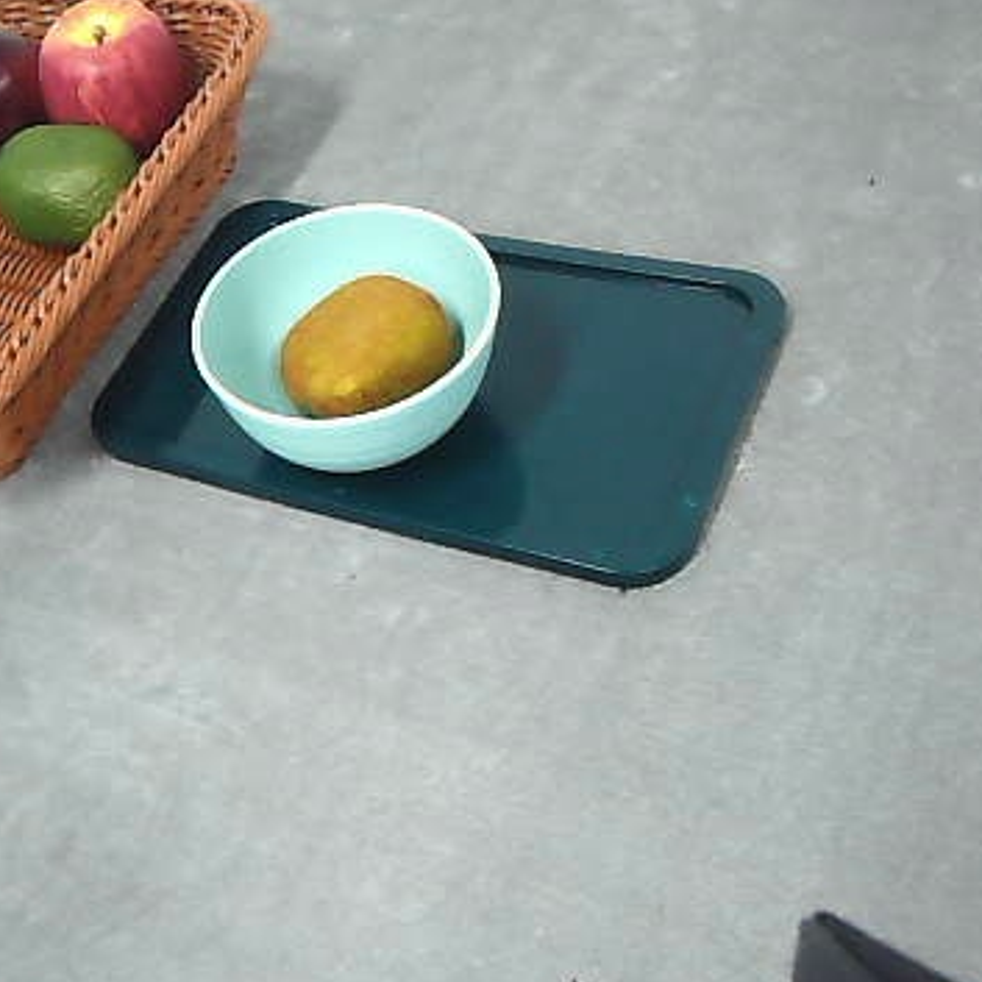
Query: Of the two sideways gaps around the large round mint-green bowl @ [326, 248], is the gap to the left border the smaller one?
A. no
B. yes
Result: B. yes
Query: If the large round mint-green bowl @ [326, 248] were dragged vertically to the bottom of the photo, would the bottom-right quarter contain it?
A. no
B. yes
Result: A. no
